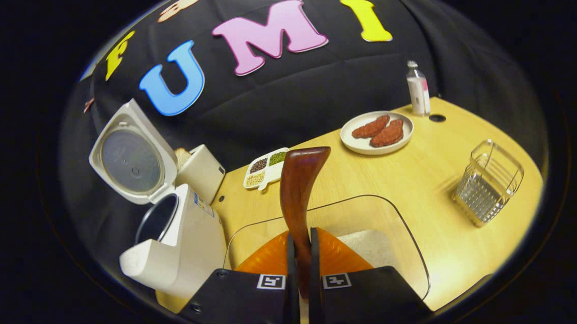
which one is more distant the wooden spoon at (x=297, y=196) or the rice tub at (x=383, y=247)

the rice tub

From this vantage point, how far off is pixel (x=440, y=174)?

210 mm

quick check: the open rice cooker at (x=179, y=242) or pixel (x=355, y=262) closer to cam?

pixel (x=355, y=262)

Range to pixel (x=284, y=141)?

671 mm

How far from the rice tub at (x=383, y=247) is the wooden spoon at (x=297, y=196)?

203 mm

